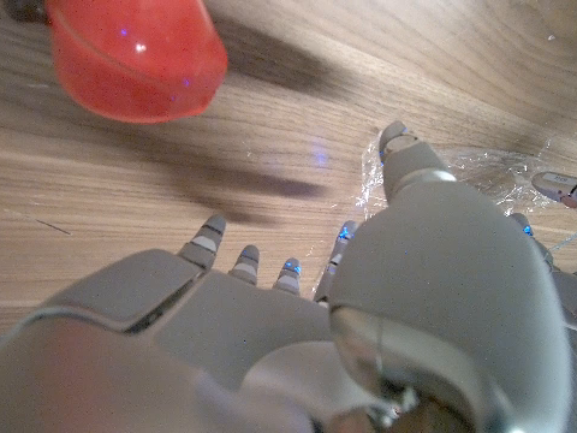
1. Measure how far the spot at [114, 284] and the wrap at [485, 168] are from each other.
286 mm
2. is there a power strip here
no
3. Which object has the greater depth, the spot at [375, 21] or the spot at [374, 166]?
the spot at [374, 166]
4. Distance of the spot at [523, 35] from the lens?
152 mm
